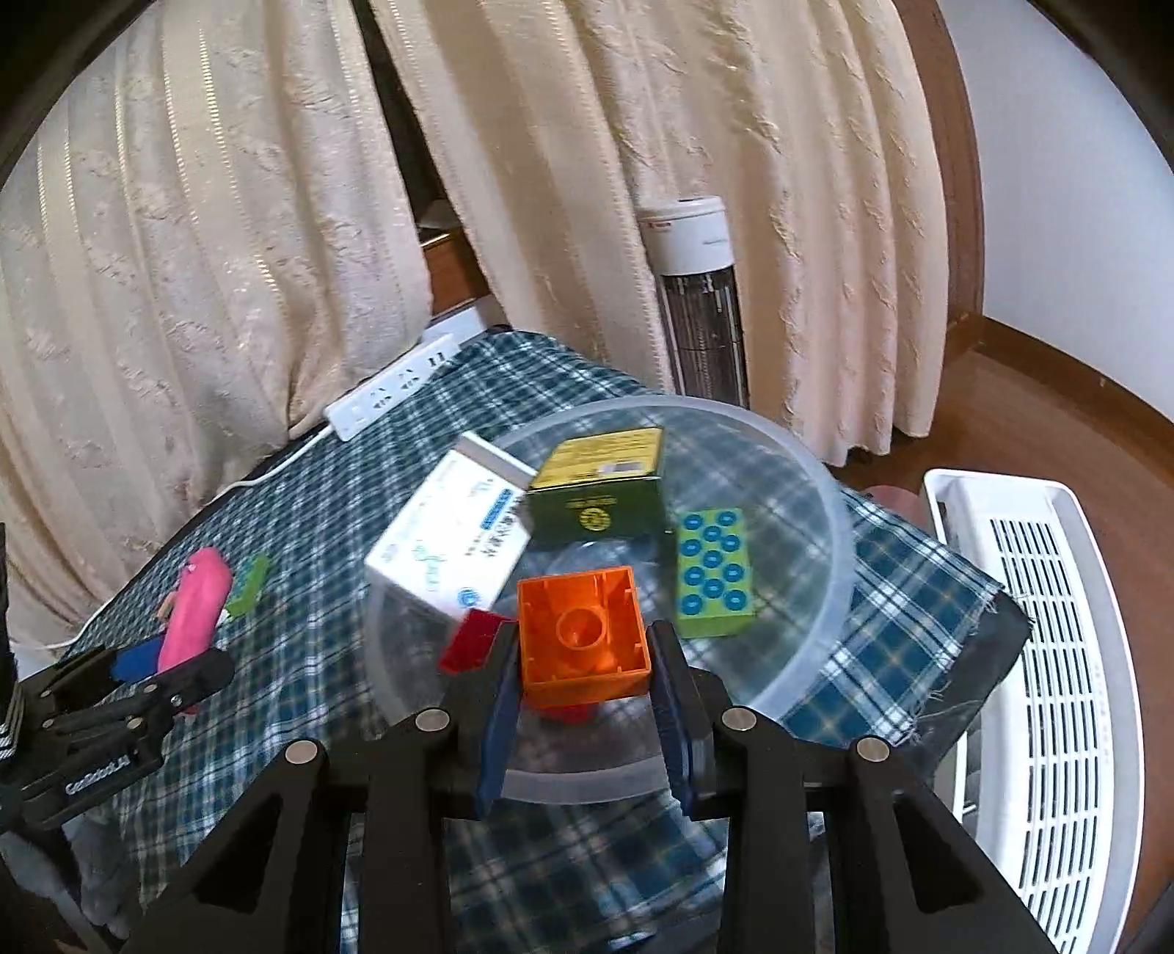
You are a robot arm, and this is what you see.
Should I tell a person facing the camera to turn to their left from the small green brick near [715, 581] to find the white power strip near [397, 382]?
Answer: no
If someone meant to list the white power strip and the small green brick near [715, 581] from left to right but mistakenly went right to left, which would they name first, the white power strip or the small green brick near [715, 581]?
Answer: the small green brick
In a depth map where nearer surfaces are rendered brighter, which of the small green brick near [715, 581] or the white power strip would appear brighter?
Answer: the small green brick
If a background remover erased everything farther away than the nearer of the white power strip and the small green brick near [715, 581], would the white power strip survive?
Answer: no
